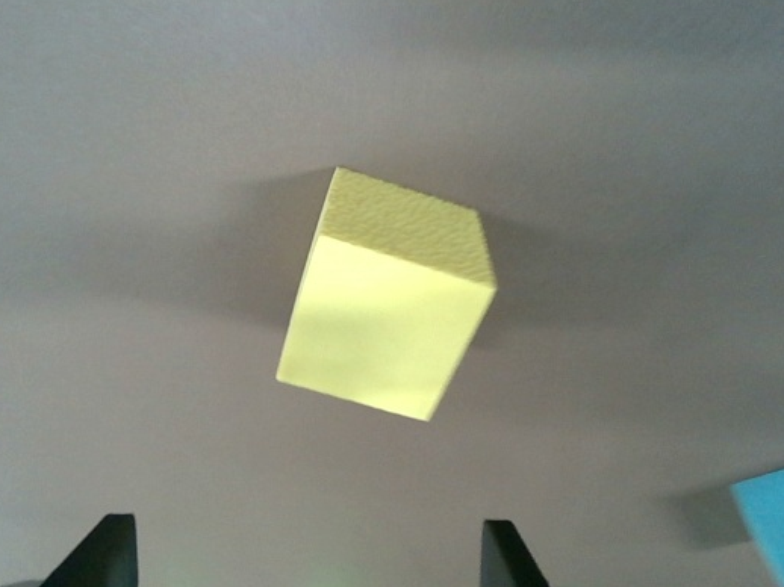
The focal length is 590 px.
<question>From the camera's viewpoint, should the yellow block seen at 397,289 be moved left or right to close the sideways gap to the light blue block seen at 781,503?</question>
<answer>right</answer>
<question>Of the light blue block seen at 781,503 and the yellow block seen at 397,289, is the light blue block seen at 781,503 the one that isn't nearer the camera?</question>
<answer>yes</answer>
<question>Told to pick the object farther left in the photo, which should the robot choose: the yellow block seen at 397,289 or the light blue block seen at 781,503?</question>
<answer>the yellow block</answer>
